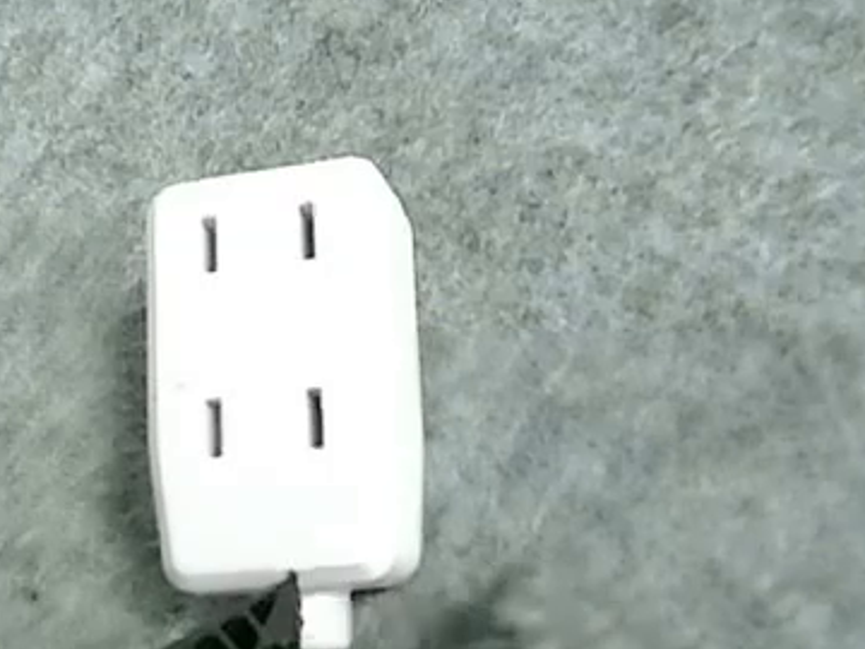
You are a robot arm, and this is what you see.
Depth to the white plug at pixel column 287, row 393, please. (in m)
0.12 m, roughly.
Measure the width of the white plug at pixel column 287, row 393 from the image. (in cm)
I'd estimate 3 cm.
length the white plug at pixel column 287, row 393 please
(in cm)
Around 5 cm long.
